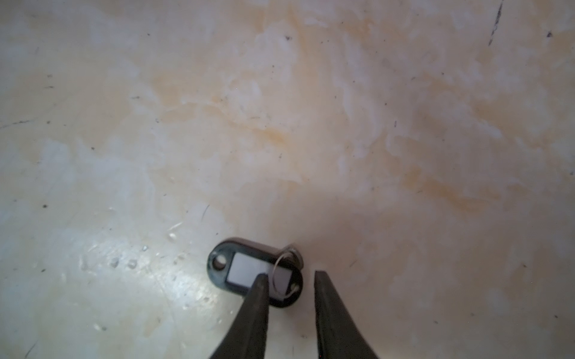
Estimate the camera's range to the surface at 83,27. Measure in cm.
About 9.6 centimeters.
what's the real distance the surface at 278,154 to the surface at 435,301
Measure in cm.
About 11.6 centimeters.
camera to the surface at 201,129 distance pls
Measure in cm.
About 10.1 centimeters from the camera.
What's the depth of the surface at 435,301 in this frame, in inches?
Depth: 4.4 inches.
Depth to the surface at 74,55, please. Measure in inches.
Approximately 3.8 inches.
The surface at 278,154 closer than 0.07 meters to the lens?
No.
